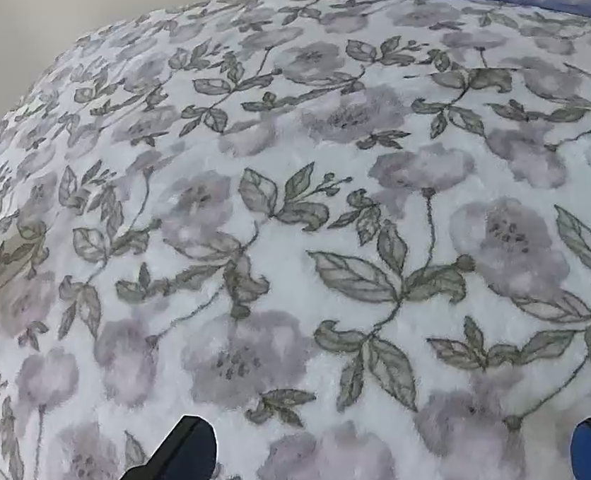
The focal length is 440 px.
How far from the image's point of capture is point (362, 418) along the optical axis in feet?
0.657

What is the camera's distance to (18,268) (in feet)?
1.117

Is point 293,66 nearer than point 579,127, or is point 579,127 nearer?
point 579,127

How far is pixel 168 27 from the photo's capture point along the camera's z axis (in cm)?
54.6

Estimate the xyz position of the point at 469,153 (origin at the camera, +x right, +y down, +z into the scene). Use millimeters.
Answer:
(119, -64, 283)

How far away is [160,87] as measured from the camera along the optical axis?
17.39 inches

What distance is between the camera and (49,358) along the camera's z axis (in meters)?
0.273

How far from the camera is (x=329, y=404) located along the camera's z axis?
0.687 ft

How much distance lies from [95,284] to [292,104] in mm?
212

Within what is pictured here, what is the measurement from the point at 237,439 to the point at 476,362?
0.132m

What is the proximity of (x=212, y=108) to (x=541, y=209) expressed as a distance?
29.1 centimetres

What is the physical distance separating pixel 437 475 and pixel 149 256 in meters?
0.232

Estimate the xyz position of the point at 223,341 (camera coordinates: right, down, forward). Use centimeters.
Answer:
(-4.3, 5.7, 24.5)

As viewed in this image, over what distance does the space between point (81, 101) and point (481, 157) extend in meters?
0.471

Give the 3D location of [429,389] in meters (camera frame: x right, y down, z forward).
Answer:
(0.066, 0.075, 0.200)

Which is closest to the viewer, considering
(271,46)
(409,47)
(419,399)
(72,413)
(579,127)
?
(419,399)

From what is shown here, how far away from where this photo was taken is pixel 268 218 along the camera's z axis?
289 mm

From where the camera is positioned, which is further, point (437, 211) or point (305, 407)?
point (437, 211)

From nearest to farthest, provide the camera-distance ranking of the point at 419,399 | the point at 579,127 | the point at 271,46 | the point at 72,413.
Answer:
the point at 419,399 → the point at 72,413 → the point at 579,127 → the point at 271,46

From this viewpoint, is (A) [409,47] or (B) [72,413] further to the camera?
(A) [409,47]

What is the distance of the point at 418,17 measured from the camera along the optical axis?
0.412 metres

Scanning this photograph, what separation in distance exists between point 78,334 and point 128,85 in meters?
0.313

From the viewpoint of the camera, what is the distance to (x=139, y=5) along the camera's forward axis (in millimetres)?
618
